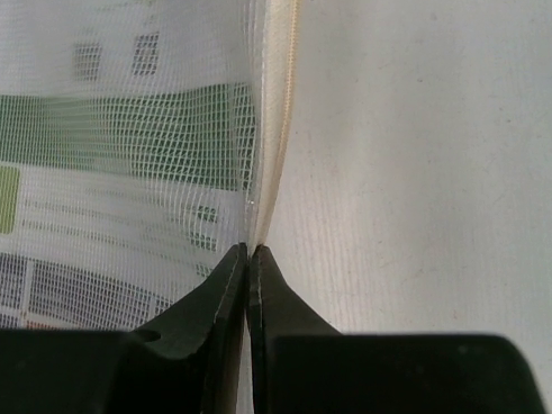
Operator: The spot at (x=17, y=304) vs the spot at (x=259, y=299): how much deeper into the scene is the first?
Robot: 0.143 meters
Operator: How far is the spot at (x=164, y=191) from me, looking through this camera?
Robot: 0.220 meters
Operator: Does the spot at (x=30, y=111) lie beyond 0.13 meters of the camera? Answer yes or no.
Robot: Yes
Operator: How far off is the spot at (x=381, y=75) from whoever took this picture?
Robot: 0.265 meters
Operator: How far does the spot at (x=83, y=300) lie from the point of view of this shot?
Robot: 0.231 meters
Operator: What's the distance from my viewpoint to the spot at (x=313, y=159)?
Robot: 0.261 meters
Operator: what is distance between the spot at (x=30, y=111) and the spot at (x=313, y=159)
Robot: 0.166 meters
